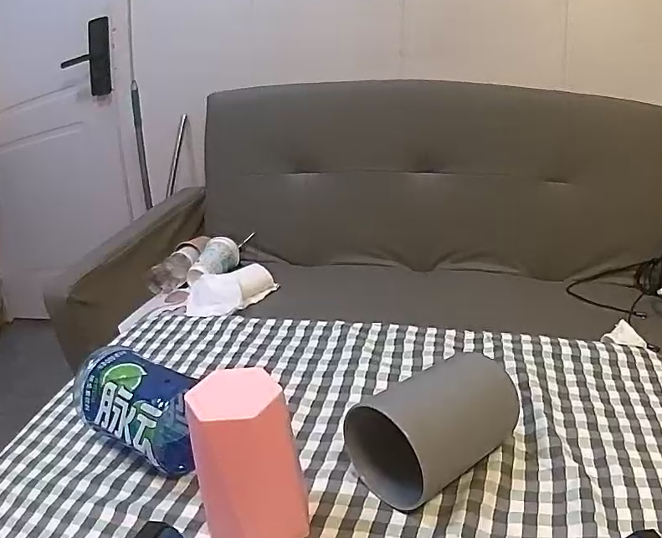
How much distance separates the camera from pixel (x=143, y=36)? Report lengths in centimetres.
About 137.4 centimetres from the camera.
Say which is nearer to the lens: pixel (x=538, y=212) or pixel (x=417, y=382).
Should be pixel (x=417, y=382).
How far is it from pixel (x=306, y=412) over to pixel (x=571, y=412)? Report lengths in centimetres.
About 21.1 centimetres.
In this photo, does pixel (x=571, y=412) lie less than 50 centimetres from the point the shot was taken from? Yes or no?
yes
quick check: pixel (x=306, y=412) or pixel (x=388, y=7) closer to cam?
Pretty sure it's pixel (x=306, y=412).
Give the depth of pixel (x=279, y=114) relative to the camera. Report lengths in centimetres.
Estimated at 126.2 centimetres.
